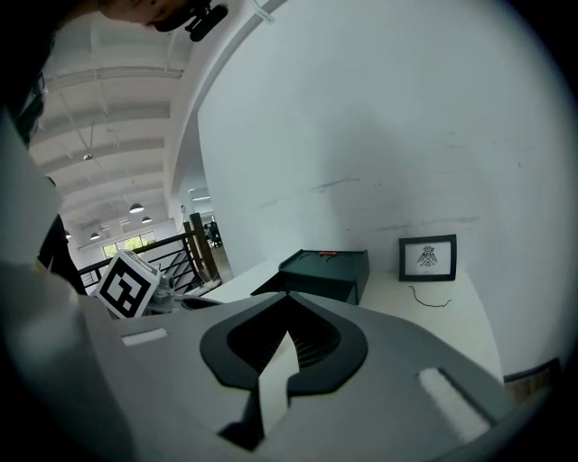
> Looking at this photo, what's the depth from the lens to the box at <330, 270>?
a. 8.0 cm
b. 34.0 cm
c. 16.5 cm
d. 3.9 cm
b.
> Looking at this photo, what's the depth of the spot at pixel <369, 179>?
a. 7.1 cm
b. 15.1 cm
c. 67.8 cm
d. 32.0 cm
d.
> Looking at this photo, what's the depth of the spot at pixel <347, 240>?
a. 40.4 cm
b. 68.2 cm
a.
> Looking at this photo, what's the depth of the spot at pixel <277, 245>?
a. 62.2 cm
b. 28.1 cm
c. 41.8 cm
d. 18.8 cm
a.
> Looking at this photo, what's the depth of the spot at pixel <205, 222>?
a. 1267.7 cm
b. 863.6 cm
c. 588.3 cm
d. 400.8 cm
c.
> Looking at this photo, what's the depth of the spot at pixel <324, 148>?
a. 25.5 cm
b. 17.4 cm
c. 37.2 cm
c.
